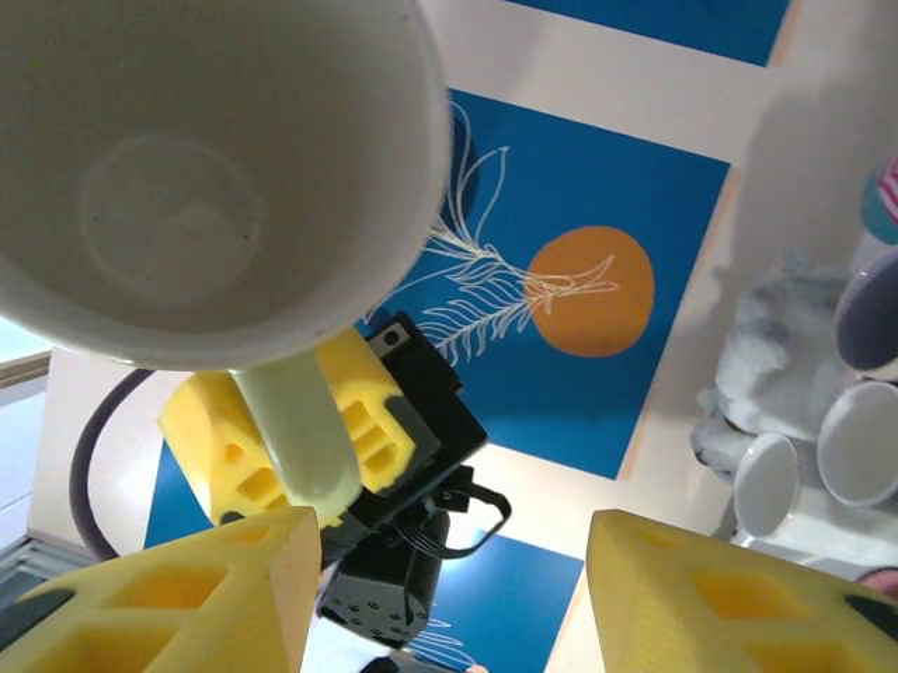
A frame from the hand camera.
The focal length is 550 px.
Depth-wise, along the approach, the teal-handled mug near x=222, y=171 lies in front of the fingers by 4 inches.
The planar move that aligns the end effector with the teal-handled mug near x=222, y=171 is 3 inches to the left and 2 inches up.
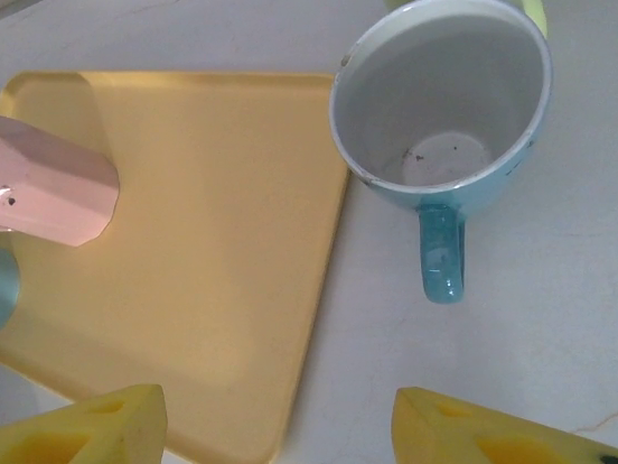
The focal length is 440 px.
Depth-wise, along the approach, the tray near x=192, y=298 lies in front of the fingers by 8 inches.
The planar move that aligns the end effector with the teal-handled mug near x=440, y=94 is 3 inches to the right and 2 inches up.
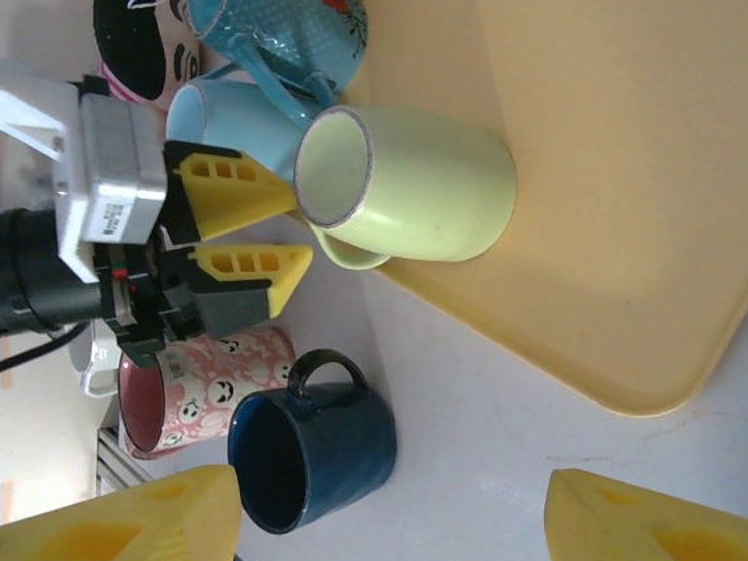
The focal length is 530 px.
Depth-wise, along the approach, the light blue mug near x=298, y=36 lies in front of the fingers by 12 inches.
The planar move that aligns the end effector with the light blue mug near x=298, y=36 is 2 inches to the left and 3 inches up.
